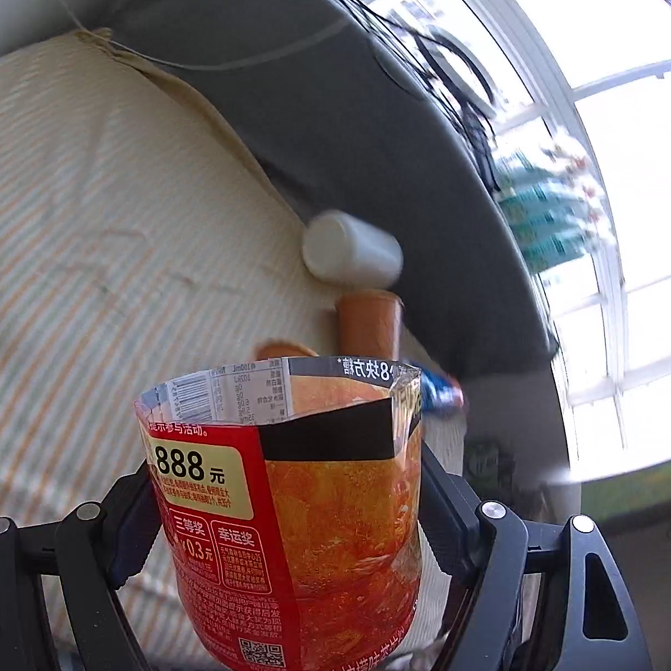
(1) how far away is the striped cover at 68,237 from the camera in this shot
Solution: ~18.5 cm
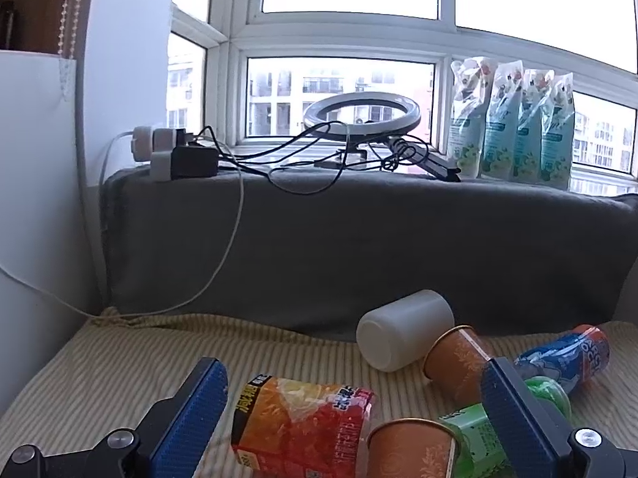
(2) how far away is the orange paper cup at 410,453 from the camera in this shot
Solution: ~22.4 cm
